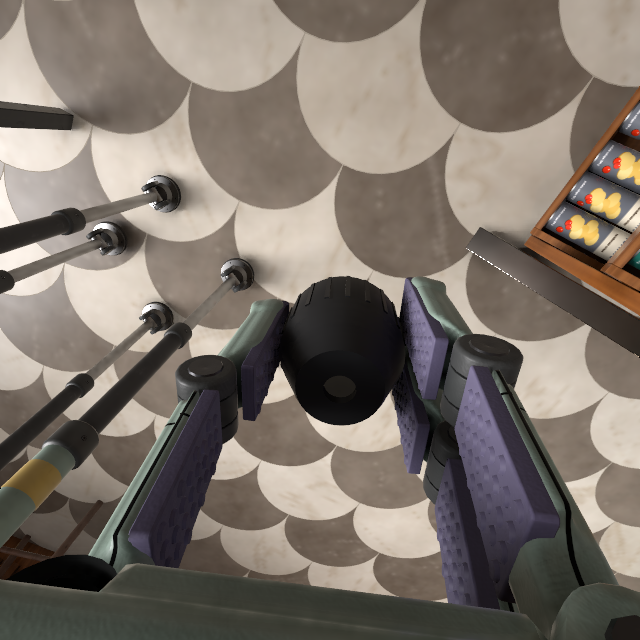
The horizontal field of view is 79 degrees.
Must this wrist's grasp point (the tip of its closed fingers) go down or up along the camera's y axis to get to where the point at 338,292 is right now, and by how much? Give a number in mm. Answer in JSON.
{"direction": "up", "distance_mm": 19}

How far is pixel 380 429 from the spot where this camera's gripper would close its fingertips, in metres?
1.285

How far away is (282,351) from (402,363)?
0.128 feet

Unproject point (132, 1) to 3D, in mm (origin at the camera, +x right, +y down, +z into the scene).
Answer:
(-433, -736, 892)

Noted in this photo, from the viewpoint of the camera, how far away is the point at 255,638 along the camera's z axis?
0.032 meters

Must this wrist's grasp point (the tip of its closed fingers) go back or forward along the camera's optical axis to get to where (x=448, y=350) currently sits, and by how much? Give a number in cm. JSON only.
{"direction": "back", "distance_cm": 3.0}

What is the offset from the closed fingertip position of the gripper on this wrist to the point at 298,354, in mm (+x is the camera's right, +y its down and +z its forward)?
(-13, 0, -16)

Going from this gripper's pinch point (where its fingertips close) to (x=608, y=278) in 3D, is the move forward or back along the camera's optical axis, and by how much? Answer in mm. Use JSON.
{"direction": "forward", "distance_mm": 541}

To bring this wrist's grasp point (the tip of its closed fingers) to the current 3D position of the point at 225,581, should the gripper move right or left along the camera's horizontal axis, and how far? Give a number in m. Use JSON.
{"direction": "left", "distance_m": 0.017}

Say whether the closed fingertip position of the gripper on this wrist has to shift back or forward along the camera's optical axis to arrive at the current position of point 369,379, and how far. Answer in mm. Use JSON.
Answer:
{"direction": "back", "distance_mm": 20}

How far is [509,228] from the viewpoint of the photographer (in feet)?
3.376

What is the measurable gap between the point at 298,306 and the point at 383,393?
41 millimetres

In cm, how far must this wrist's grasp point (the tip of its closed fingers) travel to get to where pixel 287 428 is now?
130.9

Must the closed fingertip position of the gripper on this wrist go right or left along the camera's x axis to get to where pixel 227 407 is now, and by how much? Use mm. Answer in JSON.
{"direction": "left", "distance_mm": 30}

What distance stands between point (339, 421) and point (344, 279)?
50 mm

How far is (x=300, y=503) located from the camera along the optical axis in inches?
60.24

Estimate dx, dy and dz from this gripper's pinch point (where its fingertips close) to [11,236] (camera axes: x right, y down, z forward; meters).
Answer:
(-0.466, -0.134, 0.444)

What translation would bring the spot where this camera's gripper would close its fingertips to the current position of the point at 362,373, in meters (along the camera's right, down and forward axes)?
(0.005, 0.005, -0.021)

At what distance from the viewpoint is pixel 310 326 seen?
11.6 centimetres

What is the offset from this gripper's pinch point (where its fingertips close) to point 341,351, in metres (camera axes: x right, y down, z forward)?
(-0.001, -0.002, -0.023)
